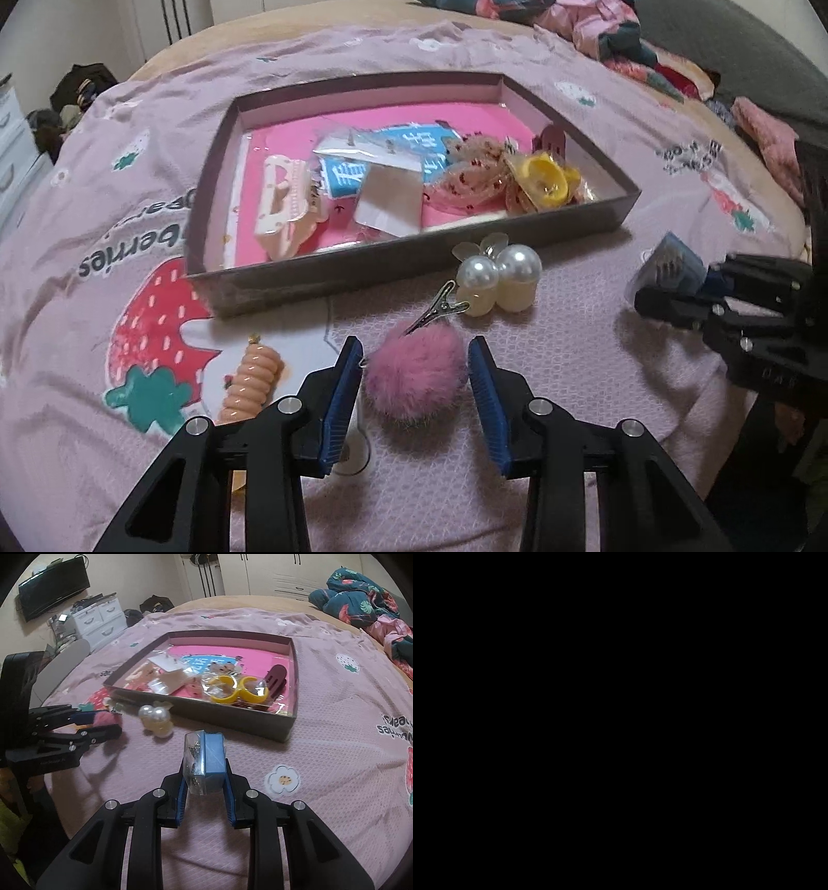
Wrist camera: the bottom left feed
| closest to lens, the point at (x=267, y=704) or the pink strawberry bedspread @ (x=336, y=750) | The pink strawberry bedspread @ (x=336, y=750). |
| the point at (x=184, y=707) / the brown box @ (x=232, y=719) distance | 5.7 cm. |
| camera-to-brown box @ (x=232, y=719) distance | 16.2 cm. |
| sensor-to-point at (x=79, y=687) distance | 34.1 cm. |
| greater camera distance (the point at (x=184, y=707), the point at (x=262, y=713)) | The point at (x=184, y=707). |
| distance camera to the point at (x=231, y=734) | 17.3 cm. |
| the point at (x=175, y=600) rearward offset from the point at (x=87, y=796) | 216.5 cm. |
